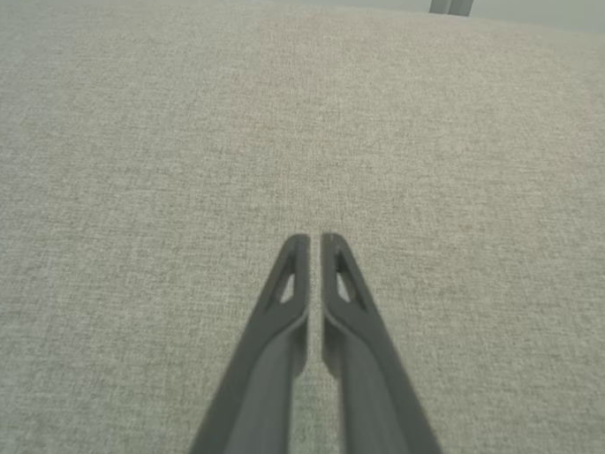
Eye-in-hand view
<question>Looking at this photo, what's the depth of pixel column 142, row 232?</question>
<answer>17.6 cm</answer>
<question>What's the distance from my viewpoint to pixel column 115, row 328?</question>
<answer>15.0 cm</answer>
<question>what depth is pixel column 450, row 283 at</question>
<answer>16.8 cm</answer>
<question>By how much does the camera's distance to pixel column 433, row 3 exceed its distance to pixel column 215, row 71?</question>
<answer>40.5 cm</answer>
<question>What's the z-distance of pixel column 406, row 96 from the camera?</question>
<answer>25.6 cm</answer>
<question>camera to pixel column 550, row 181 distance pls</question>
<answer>20.8 cm</answer>
